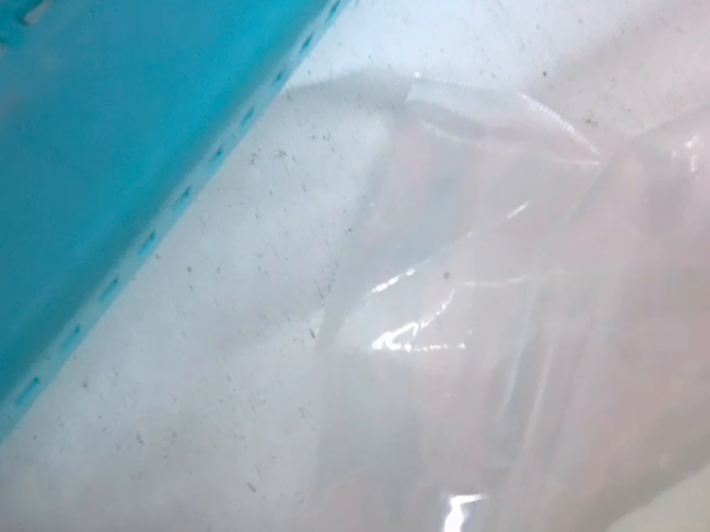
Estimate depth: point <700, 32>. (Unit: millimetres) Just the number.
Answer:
197
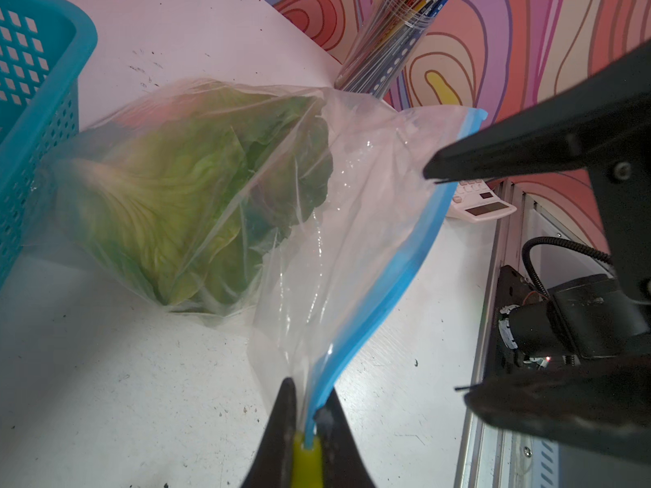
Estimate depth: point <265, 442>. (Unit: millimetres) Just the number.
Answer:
66
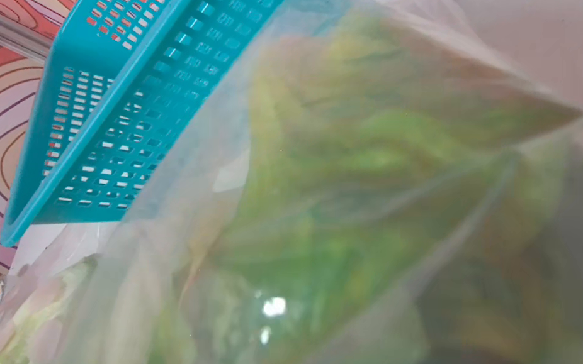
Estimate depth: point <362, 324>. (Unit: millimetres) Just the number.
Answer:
91
